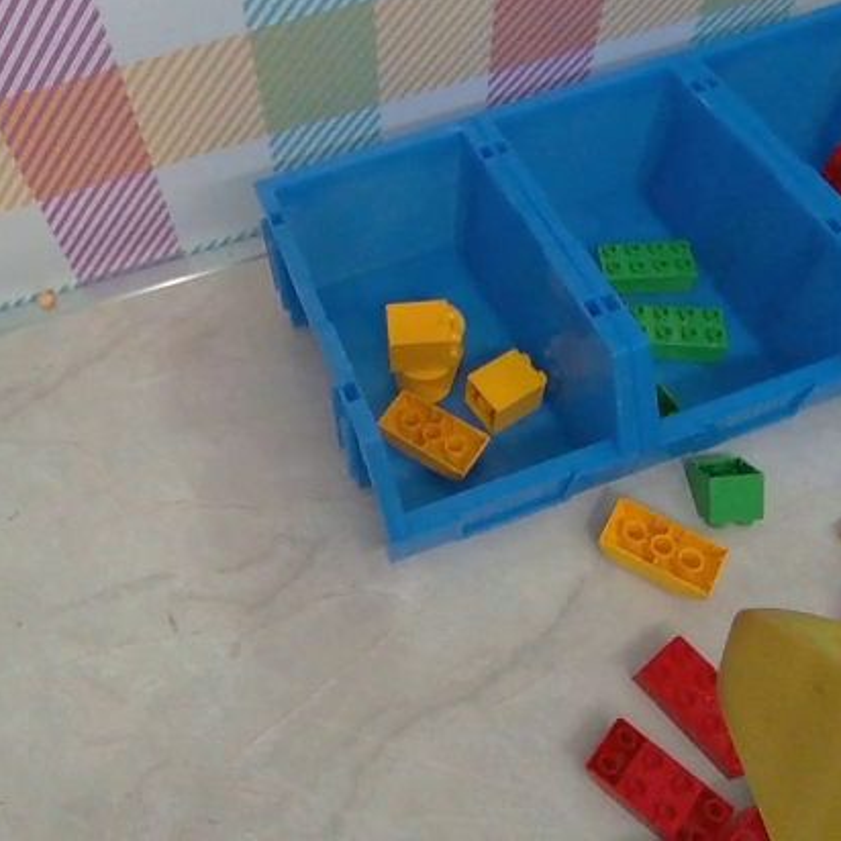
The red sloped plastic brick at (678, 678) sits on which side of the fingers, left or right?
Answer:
Right.
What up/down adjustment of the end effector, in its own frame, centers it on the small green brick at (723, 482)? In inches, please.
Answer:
7.8 inches down.
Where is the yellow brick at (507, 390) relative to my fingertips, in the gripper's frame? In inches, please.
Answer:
4.9 inches right; 6.7 inches down; 14.7 inches forward.
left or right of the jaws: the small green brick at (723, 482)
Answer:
Right.
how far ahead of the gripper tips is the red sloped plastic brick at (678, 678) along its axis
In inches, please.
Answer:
9.1 inches.
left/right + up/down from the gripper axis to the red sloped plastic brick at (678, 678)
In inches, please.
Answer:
7.6 inches right; 10.4 inches down.
